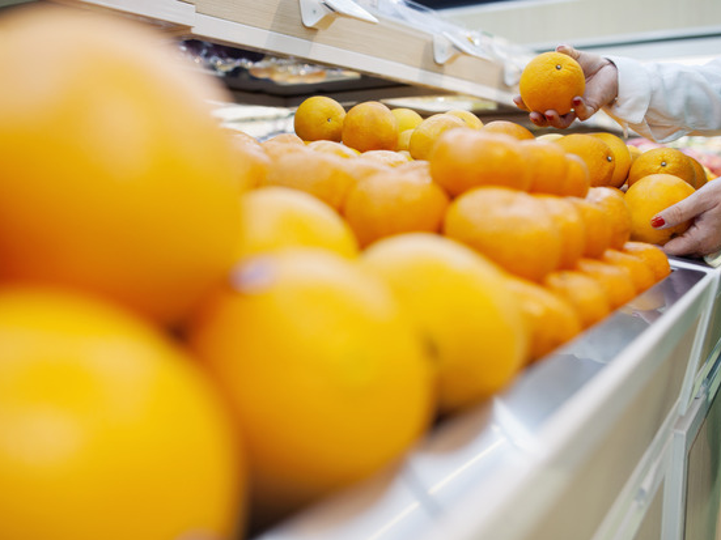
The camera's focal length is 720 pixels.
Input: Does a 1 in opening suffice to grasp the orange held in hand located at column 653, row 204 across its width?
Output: nope
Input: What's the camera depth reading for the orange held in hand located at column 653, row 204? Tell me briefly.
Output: Approximately 29.9 in.
